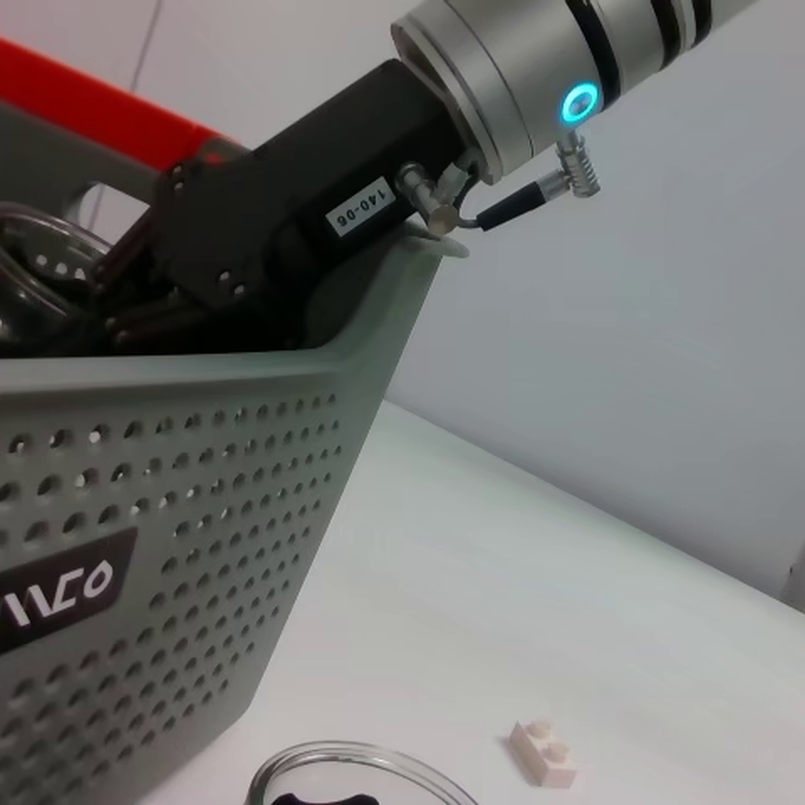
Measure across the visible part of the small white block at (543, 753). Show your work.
True size ~ 1.9 cm
Endpoints: (523, 769), (561, 741)
Size in pixels = sqrt((561 - 523)**2 + (769 - 741)**2) = 47 px
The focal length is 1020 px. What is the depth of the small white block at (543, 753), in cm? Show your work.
Depth = focal length * true size / size in pixels = 1020 * 1.9 / 47 = 41.2 cm
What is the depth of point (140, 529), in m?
0.235
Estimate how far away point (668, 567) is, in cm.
76.9
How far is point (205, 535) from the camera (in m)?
0.266
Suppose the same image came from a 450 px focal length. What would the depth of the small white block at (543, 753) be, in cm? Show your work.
Depth = focal length * true size / size in pixels = 450 * 1.9 / 47 = 18.2 cm
